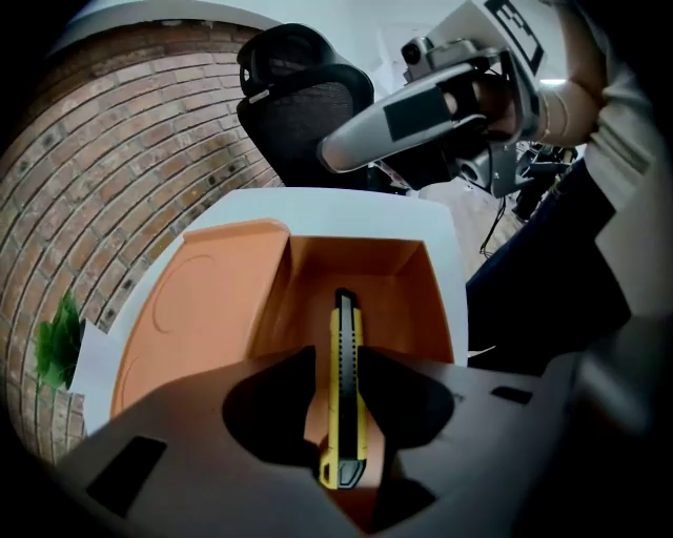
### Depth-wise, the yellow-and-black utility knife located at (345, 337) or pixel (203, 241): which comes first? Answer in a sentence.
Between the yellow-and-black utility knife located at (345, 337) and pixel (203, 241), the one that comes first in depth is the yellow-and-black utility knife located at (345, 337).

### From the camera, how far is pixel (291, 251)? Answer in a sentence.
The distance between the lens and pixel (291, 251) is 15.5cm.

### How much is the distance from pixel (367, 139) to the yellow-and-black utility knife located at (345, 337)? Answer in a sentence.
The straight-line distance between pixel (367, 139) and the yellow-and-black utility knife located at (345, 337) is 13.6cm.

